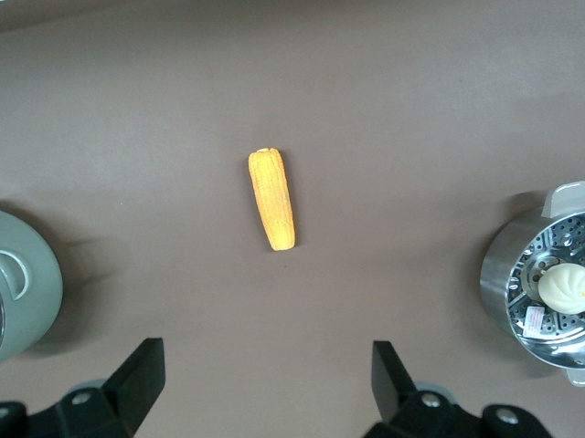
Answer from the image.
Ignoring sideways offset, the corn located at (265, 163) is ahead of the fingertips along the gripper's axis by 36 centimeters.
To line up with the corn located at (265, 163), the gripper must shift left.
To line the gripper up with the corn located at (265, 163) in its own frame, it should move 3 centimeters left and 10 centimeters up.
